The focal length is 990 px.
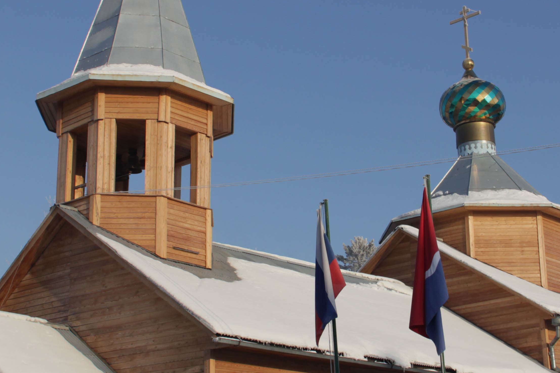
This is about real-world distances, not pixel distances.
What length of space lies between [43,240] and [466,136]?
12.8 meters

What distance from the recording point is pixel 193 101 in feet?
57.0

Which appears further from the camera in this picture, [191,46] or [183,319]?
[191,46]

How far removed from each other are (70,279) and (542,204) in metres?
11.7

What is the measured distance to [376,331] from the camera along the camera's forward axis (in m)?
16.2

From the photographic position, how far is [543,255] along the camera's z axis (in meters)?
22.8

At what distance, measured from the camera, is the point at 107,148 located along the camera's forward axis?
654 inches

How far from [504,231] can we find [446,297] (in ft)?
40.6

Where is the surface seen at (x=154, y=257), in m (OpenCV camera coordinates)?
(-1.98, 1.12, 15.67)

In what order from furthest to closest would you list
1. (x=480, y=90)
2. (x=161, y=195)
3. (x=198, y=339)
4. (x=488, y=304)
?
(x=480, y=90) > (x=488, y=304) > (x=161, y=195) > (x=198, y=339)

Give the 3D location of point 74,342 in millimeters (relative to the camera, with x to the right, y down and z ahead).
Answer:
(-3112, 2370, 15156)

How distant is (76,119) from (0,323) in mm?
4205

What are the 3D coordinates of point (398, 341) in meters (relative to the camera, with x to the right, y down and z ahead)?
(1.93, 2.52, 16.02)

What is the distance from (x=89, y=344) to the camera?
15234 mm

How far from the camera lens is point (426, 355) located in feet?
51.8

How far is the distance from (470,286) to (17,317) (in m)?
9.83

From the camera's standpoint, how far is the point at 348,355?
14.0 m

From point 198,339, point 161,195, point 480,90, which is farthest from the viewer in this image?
point 480,90

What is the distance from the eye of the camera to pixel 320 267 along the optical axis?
12115 mm

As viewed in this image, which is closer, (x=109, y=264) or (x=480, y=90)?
(x=109, y=264)

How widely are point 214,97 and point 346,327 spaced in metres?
4.73

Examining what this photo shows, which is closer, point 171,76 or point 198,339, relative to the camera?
point 198,339

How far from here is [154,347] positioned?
1410cm
